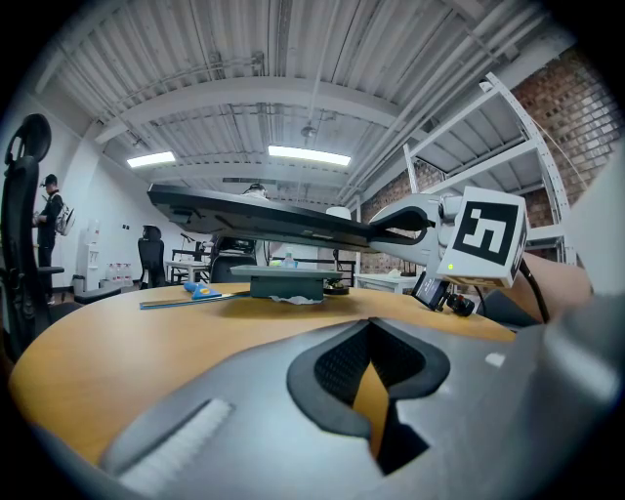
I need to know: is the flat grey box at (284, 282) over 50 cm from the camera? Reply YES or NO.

NO

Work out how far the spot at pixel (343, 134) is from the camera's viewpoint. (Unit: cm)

207.9 cm

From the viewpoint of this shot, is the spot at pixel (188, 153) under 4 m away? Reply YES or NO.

YES

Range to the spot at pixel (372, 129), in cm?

188.2 cm

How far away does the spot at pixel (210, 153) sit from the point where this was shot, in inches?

91.4 in

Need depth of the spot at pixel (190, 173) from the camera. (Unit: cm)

259.1 cm

